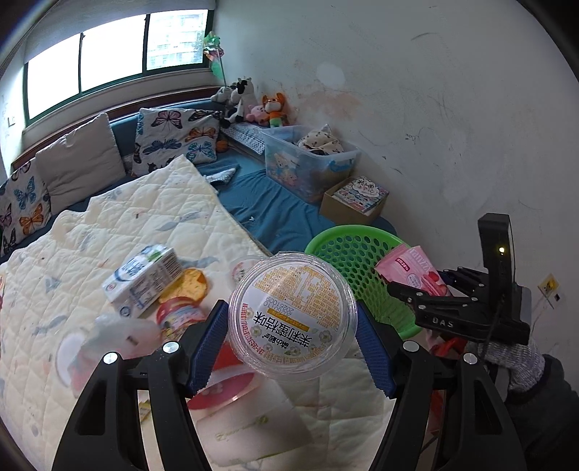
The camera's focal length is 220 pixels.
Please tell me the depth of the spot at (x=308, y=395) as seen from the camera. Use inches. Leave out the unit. 7.8
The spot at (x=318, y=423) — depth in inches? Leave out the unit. 6.9
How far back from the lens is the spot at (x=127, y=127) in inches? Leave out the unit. 39.8
